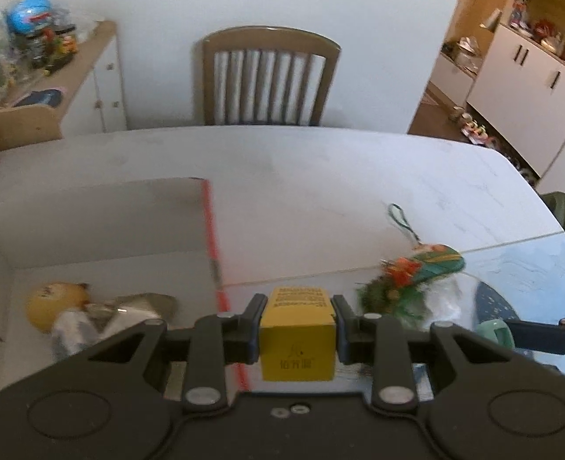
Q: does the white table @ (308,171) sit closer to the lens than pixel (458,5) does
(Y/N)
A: Y
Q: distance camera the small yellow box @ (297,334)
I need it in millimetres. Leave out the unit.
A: 116
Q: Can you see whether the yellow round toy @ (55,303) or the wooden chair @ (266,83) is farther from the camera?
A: wooden chair
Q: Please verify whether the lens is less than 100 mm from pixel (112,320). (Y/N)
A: N
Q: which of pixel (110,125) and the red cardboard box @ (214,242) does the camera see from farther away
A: pixel (110,125)
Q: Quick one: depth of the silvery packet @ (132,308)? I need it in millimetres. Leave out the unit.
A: 261
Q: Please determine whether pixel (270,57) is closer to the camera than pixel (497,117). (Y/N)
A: Y
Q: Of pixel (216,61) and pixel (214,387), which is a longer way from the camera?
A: pixel (216,61)
